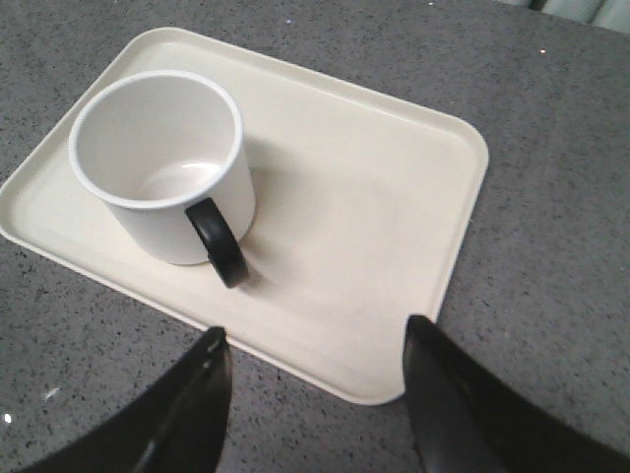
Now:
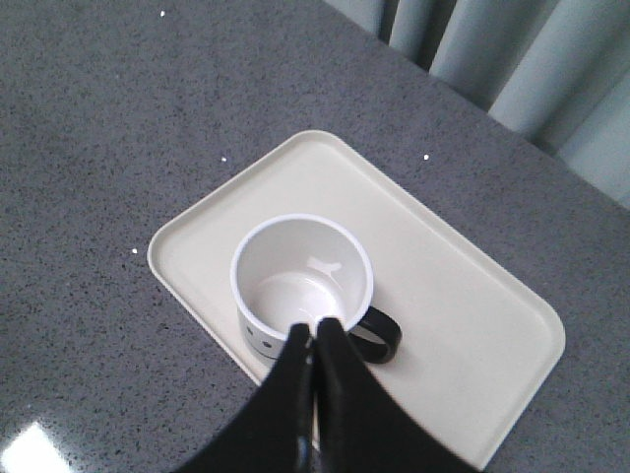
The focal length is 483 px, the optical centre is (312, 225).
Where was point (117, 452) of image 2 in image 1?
[28, 444]
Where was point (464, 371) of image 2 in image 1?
[392, 217]
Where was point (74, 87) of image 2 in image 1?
out of view
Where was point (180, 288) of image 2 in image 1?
[48, 246]
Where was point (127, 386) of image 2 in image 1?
[18, 370]
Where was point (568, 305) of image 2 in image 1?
[482, 116]
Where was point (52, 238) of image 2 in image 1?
out of view
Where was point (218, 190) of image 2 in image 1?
[57, 126]
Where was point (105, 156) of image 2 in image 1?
out of view
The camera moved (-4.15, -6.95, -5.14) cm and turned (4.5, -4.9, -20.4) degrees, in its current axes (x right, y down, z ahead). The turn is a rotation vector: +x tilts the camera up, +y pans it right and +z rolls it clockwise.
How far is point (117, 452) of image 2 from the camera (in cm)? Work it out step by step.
In image 1: (28, 444)
Lens distortion: small
Corrected for the turn = (28, 444) rotated by (-4.5, 4.9, 20.4) degrees = (10, 373)
Parallax in x = 10 - 117 = -107 px
Pixels from centre = 10 - 312 = -302 px
Depth = (focal length · move right - pixels from centre · move ahead) / parallax = (483 · (-4.15) - (-302) · (-5.14)) / (-107) = (-2004.45 - 1552.28) / (-107) = -3556.73 / (-107) = 33.2 cm
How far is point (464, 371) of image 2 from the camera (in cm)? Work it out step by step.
In image 1: (392, 217)
Lens distortion: small
Corrected for the turn = (392, 217) rotated by (-4.5, 4.9, 20.4) degrees = (426, 291)
Parallax in y = 291 - 371 = -80 px
Pixels from centre = 291 - 225 = 66 px
Depth = (focal length · move down - pixels from centre · move ahead) / parallax = (483 · (-6.95) - 66 · (-5.14)) / (-80) = (-3356.85 - (-339.24)) / (-80) = -3017.61 / (-80) = 37.7 cm
